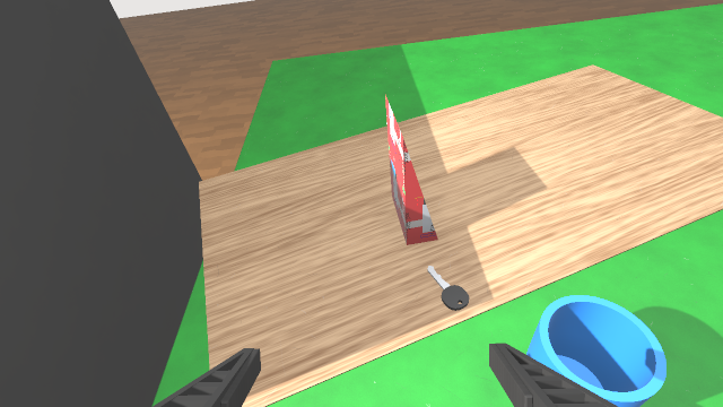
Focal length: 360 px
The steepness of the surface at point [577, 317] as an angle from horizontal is 90 degrees.
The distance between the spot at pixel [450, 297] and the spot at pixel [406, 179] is 109 mm.
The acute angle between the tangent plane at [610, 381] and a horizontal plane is 87 degrees.
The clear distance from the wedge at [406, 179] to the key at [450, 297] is 31 mm.
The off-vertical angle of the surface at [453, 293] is 90 degrees.
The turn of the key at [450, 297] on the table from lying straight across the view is 63 degrees.
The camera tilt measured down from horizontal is 42 degrees.
